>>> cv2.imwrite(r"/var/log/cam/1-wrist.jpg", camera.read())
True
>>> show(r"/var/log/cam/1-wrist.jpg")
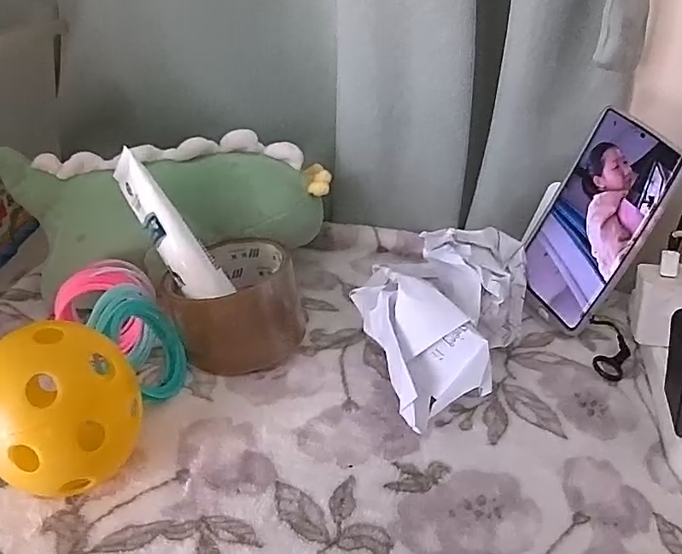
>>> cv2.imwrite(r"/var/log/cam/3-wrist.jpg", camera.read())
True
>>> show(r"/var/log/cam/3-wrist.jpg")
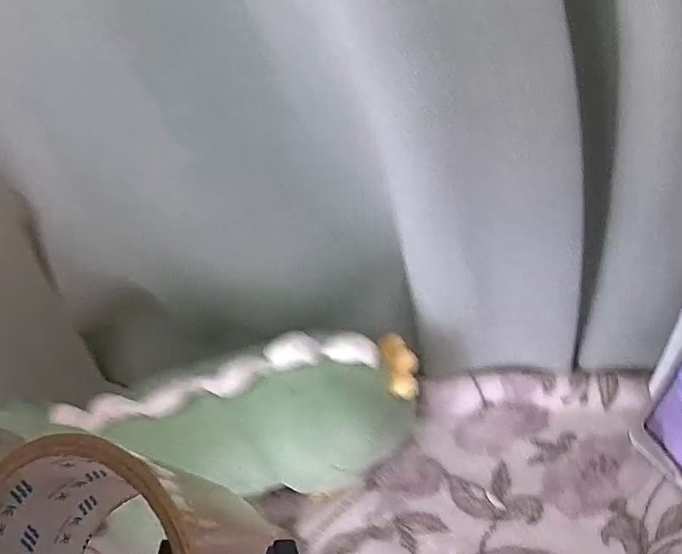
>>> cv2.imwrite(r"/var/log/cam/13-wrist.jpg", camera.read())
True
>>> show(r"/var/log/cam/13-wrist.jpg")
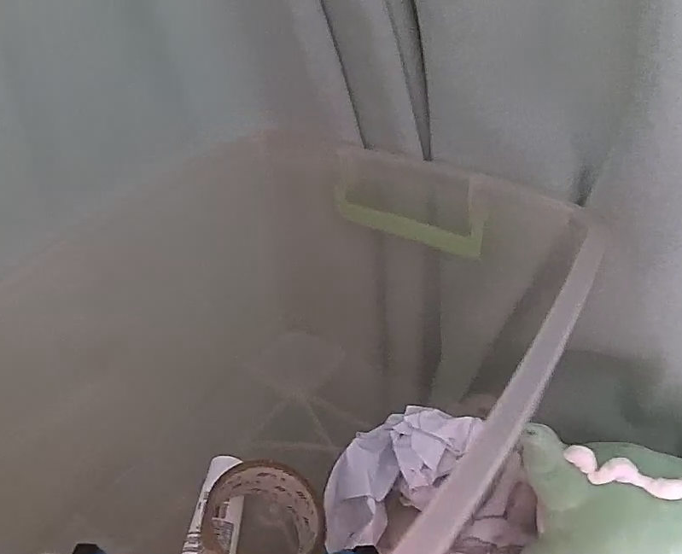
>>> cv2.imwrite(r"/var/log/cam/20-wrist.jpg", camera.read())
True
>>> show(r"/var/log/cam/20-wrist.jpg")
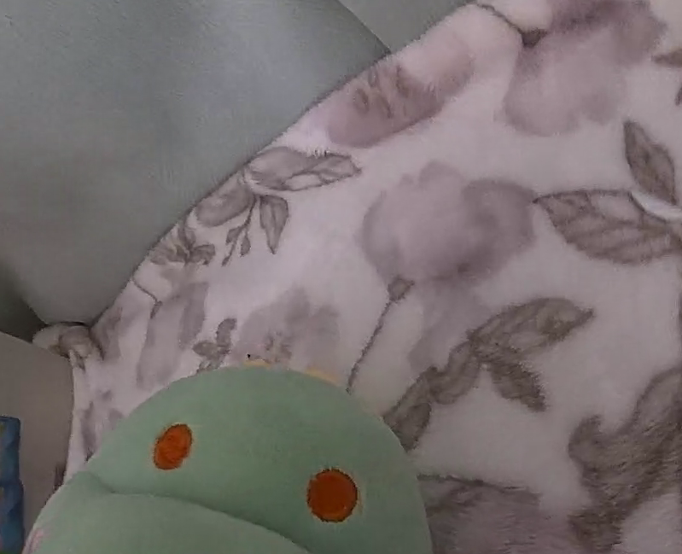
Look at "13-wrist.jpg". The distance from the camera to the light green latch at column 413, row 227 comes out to 45 cm.
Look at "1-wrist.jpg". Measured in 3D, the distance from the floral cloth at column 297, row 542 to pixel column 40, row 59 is 44 cm.
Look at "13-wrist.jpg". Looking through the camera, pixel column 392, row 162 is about 43 cm away.
